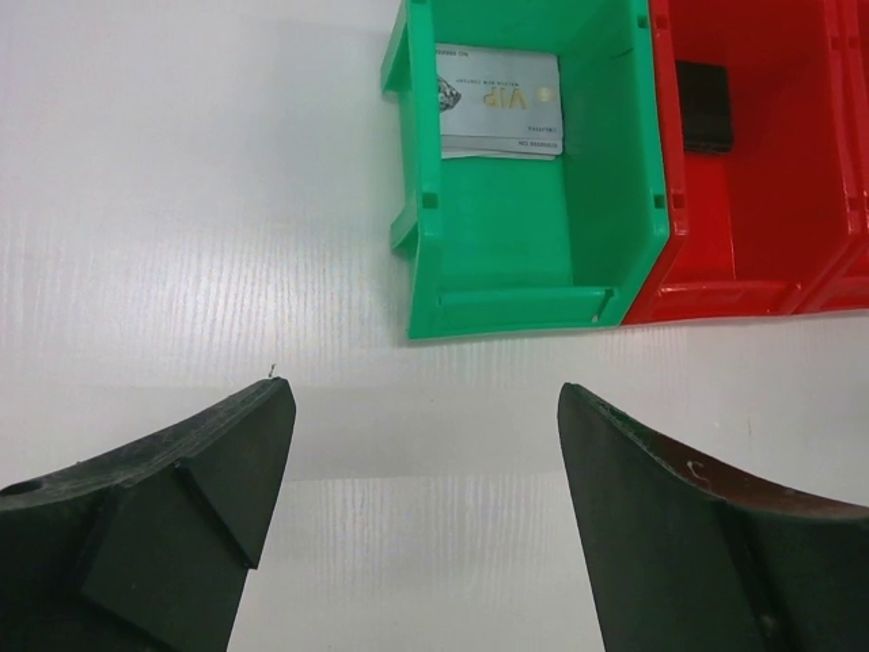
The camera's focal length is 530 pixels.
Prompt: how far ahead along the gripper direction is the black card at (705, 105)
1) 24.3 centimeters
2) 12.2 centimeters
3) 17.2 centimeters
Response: 1

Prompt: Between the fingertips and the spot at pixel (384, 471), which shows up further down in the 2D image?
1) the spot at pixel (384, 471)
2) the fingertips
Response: 1

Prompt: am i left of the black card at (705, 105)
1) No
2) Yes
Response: 2

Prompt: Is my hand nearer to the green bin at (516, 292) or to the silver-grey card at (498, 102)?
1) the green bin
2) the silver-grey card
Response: 1

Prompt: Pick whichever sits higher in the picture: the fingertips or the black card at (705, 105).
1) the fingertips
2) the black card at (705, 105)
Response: 2

